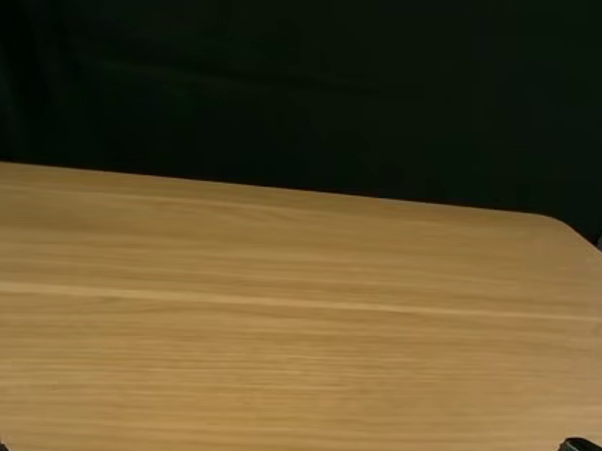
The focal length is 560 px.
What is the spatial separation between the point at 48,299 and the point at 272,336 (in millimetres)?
158

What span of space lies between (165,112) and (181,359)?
15.80 inches

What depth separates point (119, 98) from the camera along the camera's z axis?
2.153 feet

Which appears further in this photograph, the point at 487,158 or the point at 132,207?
the point at 487,158

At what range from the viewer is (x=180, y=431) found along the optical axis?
0.293m

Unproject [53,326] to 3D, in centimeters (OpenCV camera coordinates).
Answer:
(-16.1, 6.6, 35.3)

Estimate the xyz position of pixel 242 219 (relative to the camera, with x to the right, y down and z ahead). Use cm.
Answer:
(-5.8, -0.6, 54.2)

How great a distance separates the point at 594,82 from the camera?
2.355 ft

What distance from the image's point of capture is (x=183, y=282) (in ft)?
1.397

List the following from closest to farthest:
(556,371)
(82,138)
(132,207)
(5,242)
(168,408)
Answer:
(168,408) < (556,371) < (5,242) < (132,207) < (82,138)

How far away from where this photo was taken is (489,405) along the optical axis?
0.357 meters

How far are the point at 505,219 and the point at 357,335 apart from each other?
1.112 ft

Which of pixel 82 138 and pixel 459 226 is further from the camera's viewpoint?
pixel 82 138

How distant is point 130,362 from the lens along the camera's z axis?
1.096 ft

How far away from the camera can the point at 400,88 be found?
0.692 meters

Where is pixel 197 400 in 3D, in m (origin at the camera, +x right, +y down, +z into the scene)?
(-0.060, 0.102, 0.315)

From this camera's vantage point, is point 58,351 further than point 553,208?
No

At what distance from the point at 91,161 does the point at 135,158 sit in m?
0.054

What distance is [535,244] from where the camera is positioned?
1.993ft

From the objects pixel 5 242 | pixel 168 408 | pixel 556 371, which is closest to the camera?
pixel 168 408

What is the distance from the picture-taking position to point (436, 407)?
0.347 meters

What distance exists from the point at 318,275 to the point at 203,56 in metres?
0.320

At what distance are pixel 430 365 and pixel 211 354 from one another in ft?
0.495
